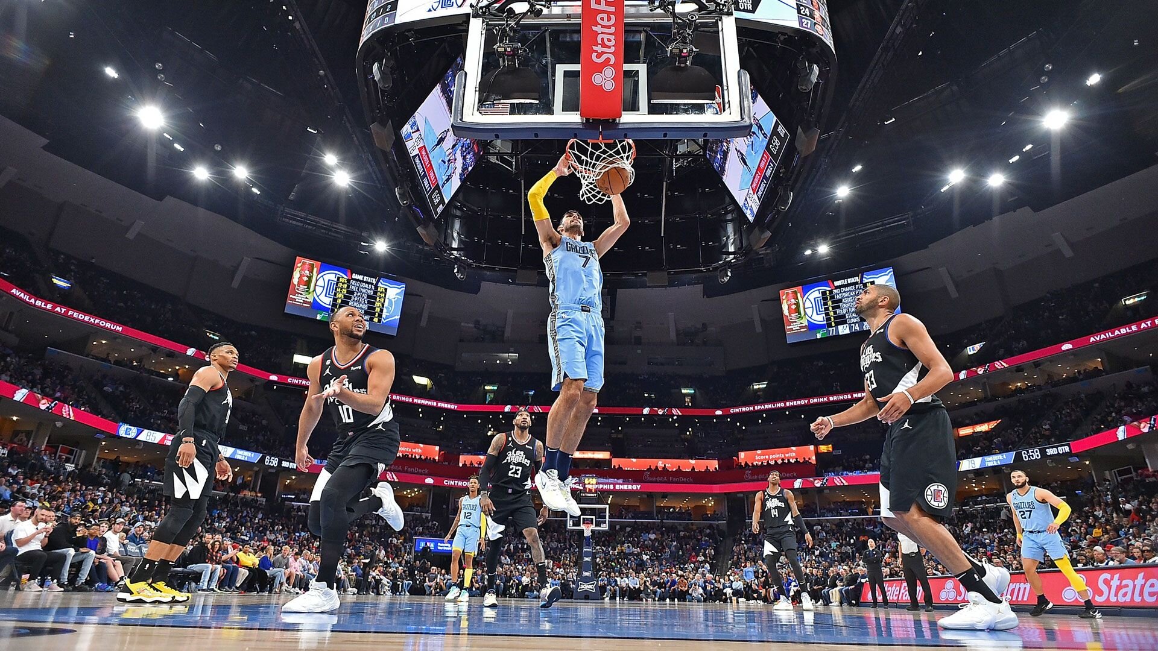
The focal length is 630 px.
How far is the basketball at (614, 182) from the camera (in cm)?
580.9
